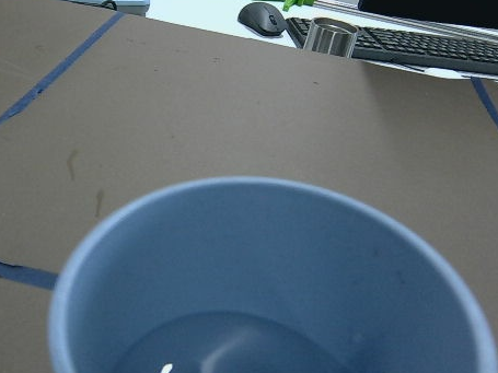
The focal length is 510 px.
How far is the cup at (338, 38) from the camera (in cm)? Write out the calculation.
Physical span ≈ 5.5 cm
Edges: (309, 31), (355, 43)
Span in the image = sqrt((355 - 309)^2 + (43 - 31)^2) = 48 px
Distance from the camera = focal length * physical span / span in the image = 510 * 5.5 / 48 = 58.4 cm
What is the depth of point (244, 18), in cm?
93.7
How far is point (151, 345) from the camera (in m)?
0.195
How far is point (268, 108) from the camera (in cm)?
43.2
